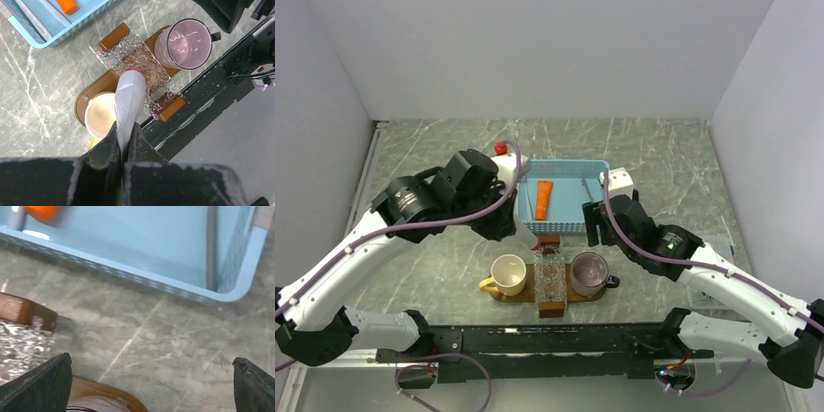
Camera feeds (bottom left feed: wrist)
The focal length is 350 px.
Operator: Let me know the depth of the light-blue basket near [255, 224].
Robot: Approximately 26.8 centimeters.
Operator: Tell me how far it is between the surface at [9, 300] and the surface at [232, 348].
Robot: Approximately 20.7 centimeters.
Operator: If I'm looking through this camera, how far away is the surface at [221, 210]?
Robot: The camera is 35.5 centimeters from the surface at [221, 210].
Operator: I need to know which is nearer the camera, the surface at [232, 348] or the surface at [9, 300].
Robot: The surface at [9, 300] is closer to the camera.
